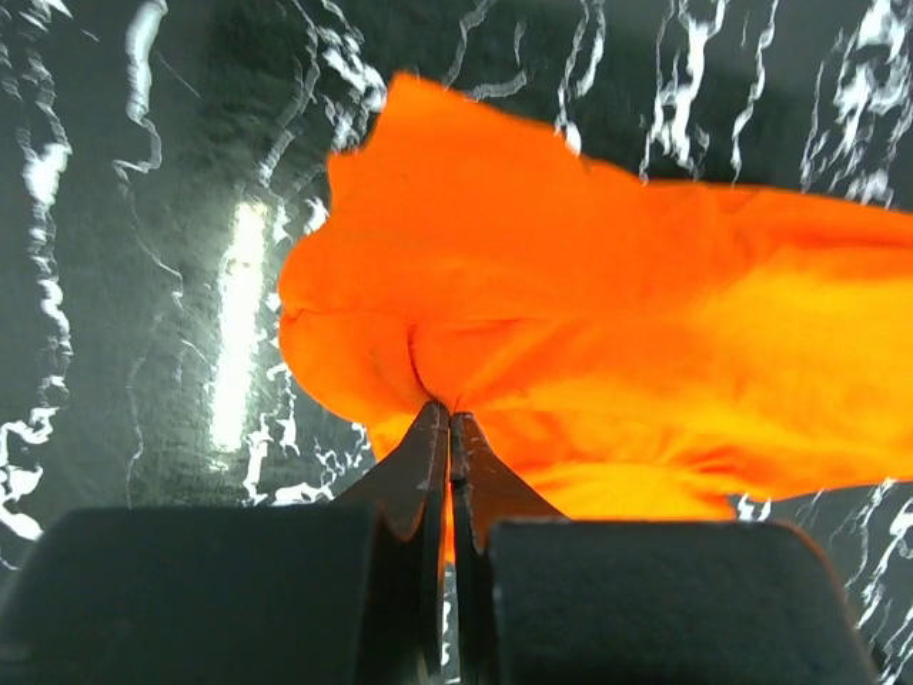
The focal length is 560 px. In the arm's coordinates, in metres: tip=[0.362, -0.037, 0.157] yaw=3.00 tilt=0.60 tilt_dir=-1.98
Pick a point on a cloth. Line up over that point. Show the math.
Cloth: at (599, 314)
Where the gripper would land: (403, 305)
Gap right in the image ~ 0.091 m
Gap up in the image ~ 0.002 m
Image right, in the arm's axes = (cos(yaw), sin(yaw)) = (cos(3.00), sin(3.00)) = (-0.990, 0.141)
Image up, in the arm's axes = (-sin(yaw), cos(yaw)) = (-0.141, -0.990)
Move = gap right * image right + gap up * image up = 0.091 * (-0.990, 0.141) + 0.002 * (-0.141, -0.990) = (-0.090, 0.011) m
Goal = tip + move = (0.362, -0.037) + (-0.090, 0.011) = (0.272, -0.026) m
Distance to move = sqrt((-0.090)**2 + 0.011**2) = 0.091 m
Lined up before the move (within 0.02 m)? 0.091 >= 0.02, so no
